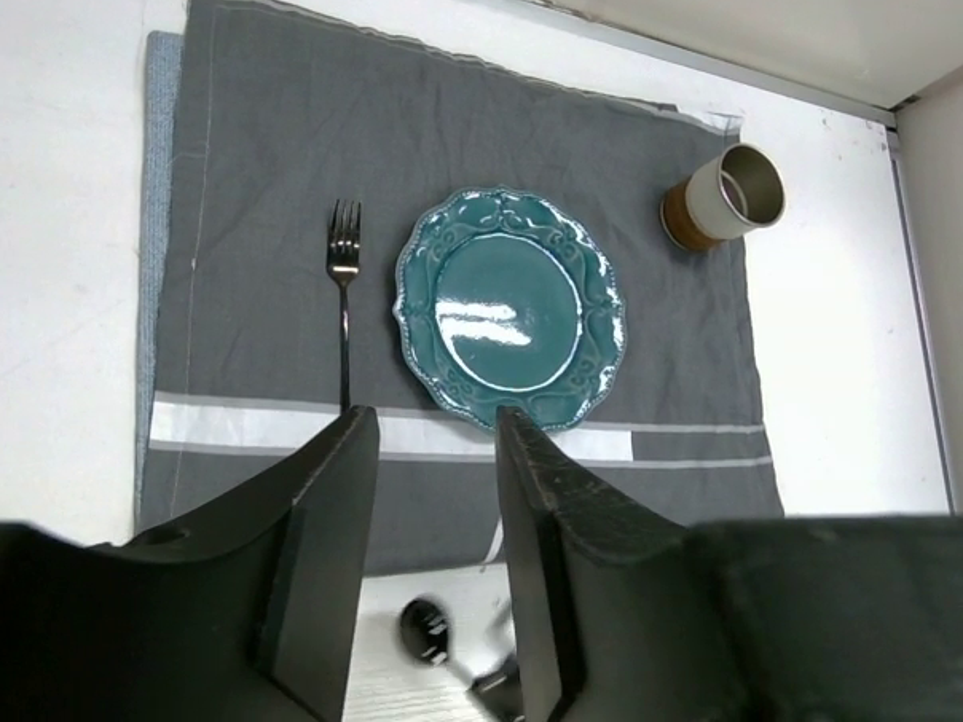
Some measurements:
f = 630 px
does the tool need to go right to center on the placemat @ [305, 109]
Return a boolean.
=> False
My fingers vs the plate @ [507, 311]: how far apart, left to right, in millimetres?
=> Right 48 mm
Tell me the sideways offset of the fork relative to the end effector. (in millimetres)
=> Left 77 mm
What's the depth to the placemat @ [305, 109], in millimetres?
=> 475 mm
